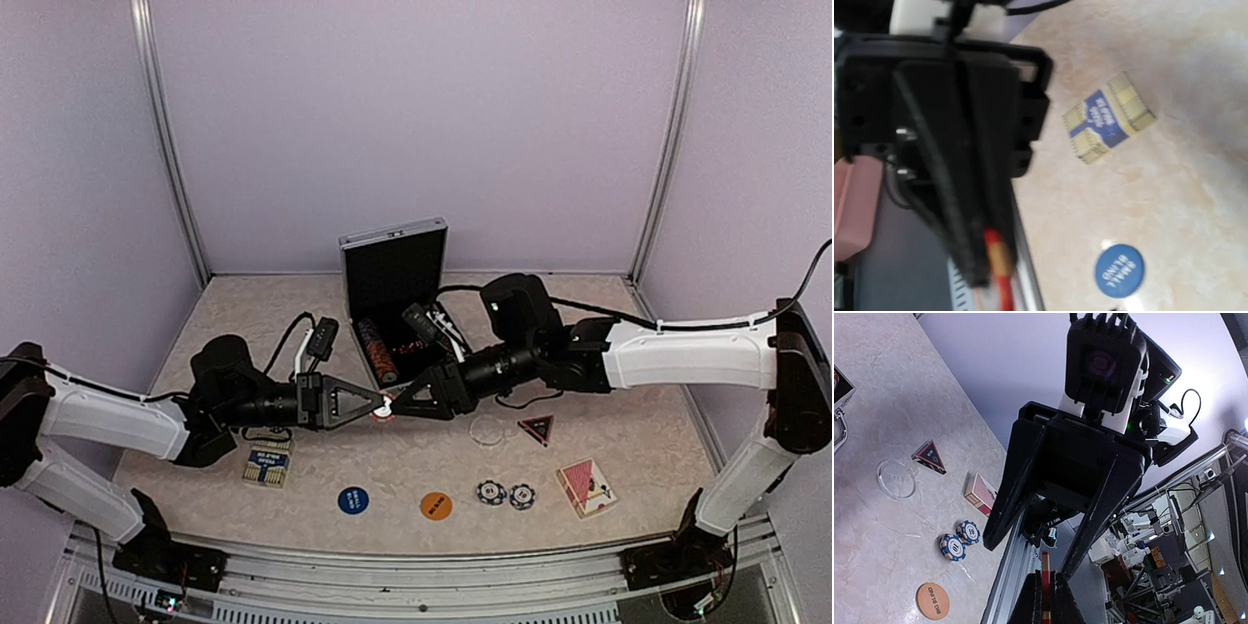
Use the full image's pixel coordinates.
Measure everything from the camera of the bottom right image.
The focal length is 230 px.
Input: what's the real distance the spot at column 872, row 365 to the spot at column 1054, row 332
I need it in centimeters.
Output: 51.6 centimeters.
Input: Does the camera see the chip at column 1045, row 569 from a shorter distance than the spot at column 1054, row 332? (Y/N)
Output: Y.
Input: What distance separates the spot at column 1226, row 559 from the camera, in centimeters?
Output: 372.3 centimeters.
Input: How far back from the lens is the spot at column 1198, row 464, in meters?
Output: 0.707 meters.
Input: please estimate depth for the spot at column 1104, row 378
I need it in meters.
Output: 0.105 meters.
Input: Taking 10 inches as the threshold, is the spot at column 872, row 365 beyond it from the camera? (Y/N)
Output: Y.
